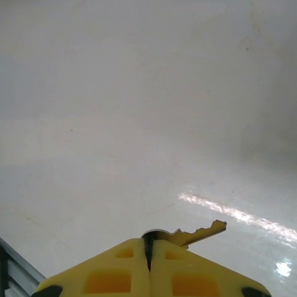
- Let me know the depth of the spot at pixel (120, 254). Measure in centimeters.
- 7.9 centimeters
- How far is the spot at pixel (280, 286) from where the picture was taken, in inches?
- 5.4 inches
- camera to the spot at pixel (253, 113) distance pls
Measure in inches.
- 5.3 inches
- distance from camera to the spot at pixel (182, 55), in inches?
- 6.0 inches
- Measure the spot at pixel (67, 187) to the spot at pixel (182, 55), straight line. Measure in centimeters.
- 14.7 centimeters
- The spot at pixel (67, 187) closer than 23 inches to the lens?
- yes
